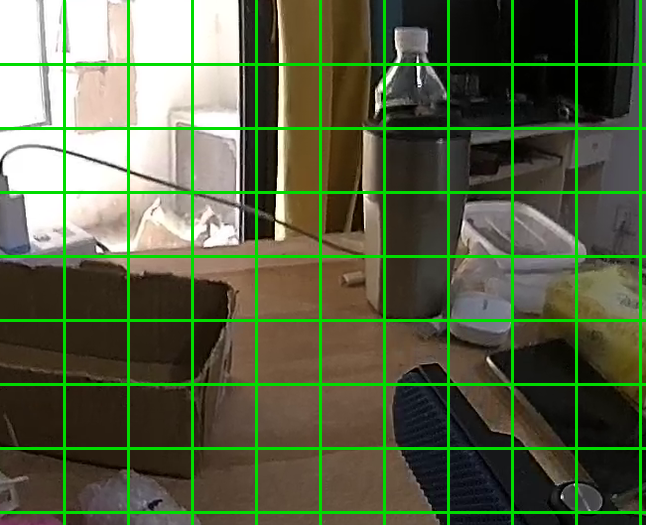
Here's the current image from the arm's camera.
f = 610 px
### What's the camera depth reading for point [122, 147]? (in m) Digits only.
1.99

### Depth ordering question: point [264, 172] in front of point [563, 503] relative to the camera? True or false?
False

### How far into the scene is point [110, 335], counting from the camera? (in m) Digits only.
0.42

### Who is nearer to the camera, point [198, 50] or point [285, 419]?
point [285, 419]

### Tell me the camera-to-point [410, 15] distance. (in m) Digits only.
1.56

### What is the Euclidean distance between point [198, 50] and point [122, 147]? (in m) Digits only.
0.46

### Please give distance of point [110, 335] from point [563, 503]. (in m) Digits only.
0.39

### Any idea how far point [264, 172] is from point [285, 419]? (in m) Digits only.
1.14

